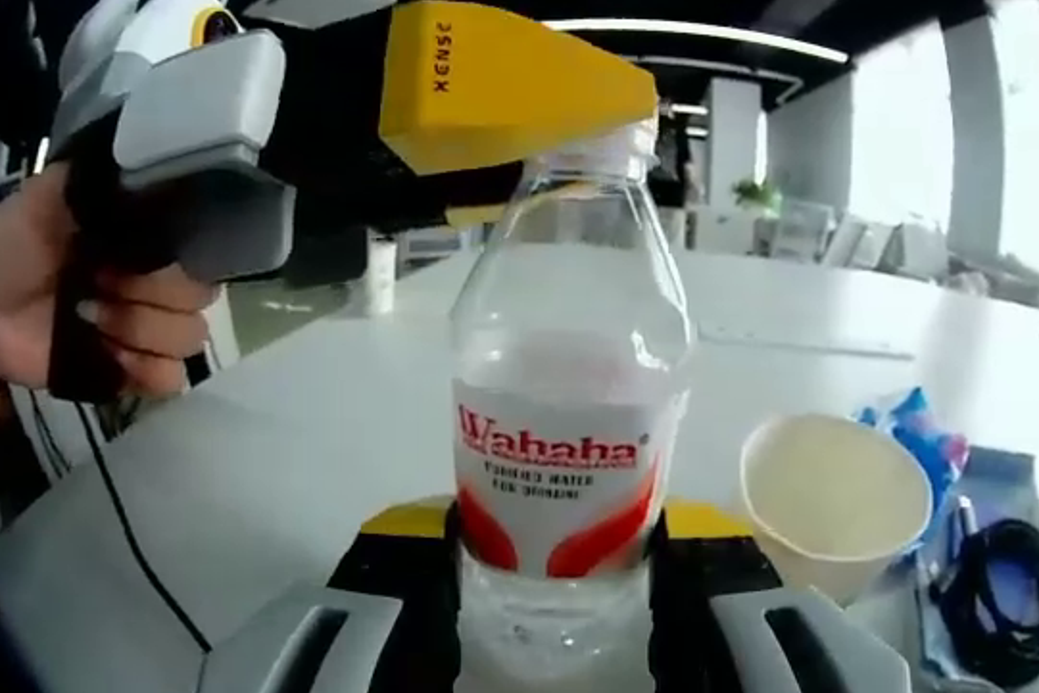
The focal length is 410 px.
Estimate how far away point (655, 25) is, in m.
3.051
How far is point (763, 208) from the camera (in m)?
2.919
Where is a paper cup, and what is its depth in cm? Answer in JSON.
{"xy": [834, 492], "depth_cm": 11.4}
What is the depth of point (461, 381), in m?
0.075
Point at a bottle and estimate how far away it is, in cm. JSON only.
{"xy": [571, 313], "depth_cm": 7.0}
